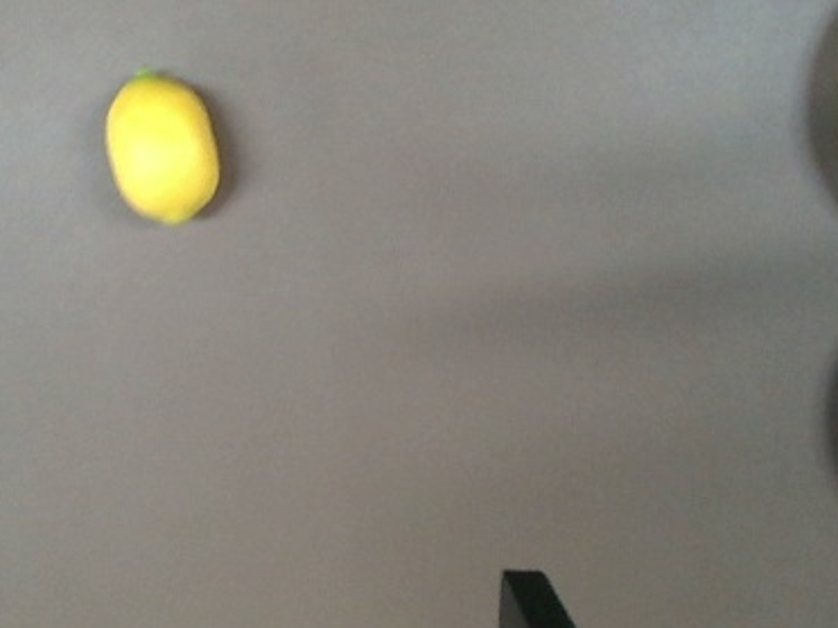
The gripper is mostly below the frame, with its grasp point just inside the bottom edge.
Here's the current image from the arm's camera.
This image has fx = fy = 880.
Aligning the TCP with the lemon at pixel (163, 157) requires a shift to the left.
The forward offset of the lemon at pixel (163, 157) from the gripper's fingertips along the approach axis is 0.343 m.
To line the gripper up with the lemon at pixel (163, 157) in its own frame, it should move 0.067 m to the left and 0.103 m up.
